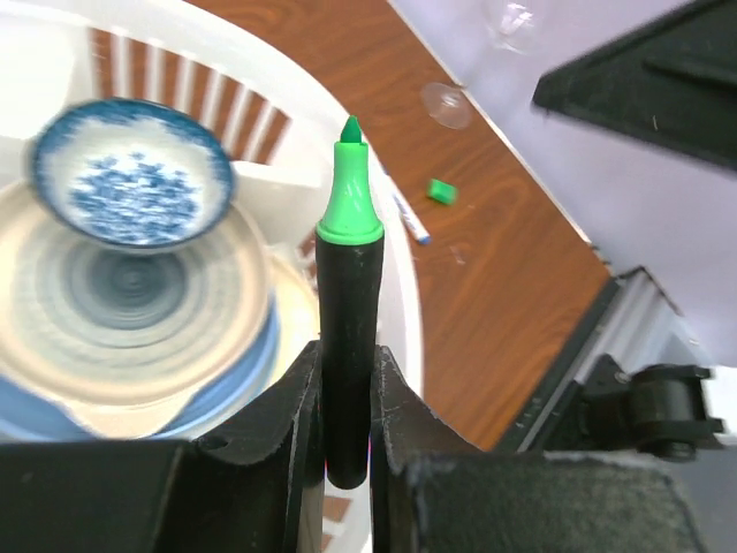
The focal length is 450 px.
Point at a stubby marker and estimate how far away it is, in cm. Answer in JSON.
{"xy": [348, 289], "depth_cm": 10.6}
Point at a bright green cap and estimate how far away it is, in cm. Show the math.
Pixel: (443, 191)
Endpoints: (428, 187), (455, 198)
Apparent size = sqrt((455 - 428)**2 + (198 - 187)**2) = 29 px
Physical size ~ 3.7 cm
Distance = focal length * physical size / apparent size = 450 * 3.7 / 29 = 57.4 cm
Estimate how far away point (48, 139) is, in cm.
27.7
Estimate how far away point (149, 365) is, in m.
0.292
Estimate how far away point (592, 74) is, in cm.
14.7
